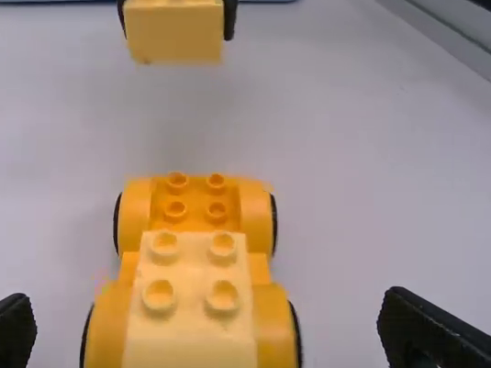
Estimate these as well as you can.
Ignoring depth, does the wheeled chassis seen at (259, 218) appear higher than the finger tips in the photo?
Yep.
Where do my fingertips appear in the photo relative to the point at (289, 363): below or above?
Above.
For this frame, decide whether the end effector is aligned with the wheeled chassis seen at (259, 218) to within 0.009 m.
Nope.
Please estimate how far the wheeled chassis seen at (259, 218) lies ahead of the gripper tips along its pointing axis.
39 mm.
